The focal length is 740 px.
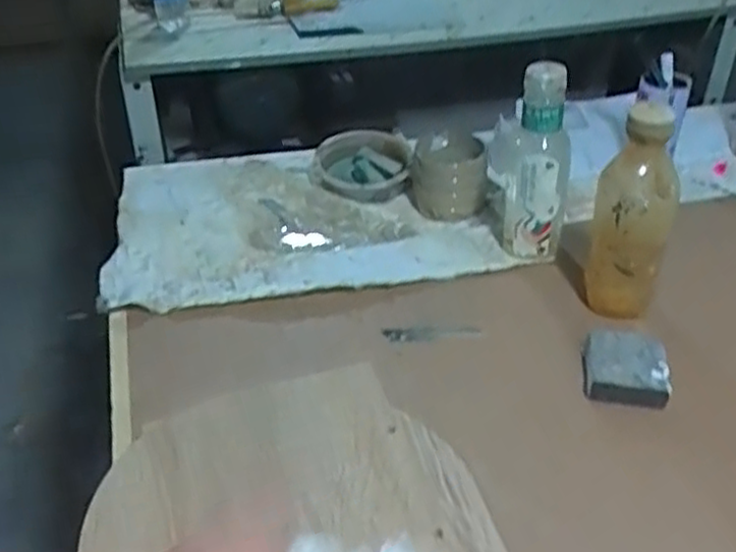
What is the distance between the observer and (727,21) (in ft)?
5.253

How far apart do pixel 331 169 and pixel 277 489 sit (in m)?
0.559

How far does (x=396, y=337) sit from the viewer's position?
70.5 cm

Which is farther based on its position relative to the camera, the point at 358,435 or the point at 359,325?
the point at 359,325

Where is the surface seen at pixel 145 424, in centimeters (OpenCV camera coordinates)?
(-17.3, 11.5, 57.6)

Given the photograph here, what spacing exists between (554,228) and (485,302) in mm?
126

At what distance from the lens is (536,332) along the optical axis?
2.278 ft

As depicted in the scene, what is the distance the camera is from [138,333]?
2.358ft

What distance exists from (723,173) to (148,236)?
764mm

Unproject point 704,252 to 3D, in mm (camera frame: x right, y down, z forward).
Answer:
(359, -26, 790)

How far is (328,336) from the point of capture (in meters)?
0.688

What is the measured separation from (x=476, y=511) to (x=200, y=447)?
20.7cm

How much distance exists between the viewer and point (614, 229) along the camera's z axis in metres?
0.676

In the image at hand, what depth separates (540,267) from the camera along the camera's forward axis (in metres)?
0.791

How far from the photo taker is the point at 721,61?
167.1 cm

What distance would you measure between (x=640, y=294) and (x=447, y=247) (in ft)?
0.707

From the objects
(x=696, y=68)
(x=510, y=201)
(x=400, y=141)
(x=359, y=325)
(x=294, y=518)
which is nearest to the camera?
(x=294, y=518)

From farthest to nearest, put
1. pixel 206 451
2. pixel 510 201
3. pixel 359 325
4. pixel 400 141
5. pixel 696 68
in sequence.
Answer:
pixel 696 68, pixel 400 141, pixel 510 201, pixel 359 325, pixel 206 451

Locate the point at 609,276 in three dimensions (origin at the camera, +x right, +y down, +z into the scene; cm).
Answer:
(23.1, 0.0, 71.0)

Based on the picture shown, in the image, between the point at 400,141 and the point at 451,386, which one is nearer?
the point at 451,386

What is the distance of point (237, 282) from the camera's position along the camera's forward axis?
752 millimetres

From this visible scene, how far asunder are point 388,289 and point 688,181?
1.660ft
